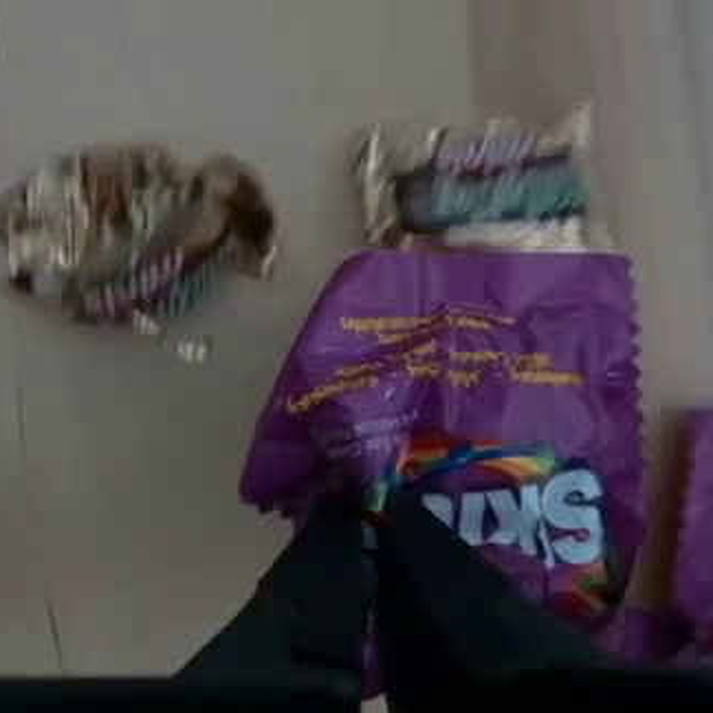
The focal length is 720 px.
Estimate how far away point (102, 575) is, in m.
0.13
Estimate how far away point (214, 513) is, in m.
0.14
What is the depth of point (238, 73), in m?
0.14
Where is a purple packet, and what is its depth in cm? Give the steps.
Pixel: (472, 419)
Edge pixels: (299, 331), (640, 456)
Apparent span = √((640 - 299)² + (456 - 331)²) = 363 px
Physical span ≈ 5.9 cm
Distance from the camera = focal length · physical span / apparent span = 720 · 5.9 / 363 = 11.7 cm
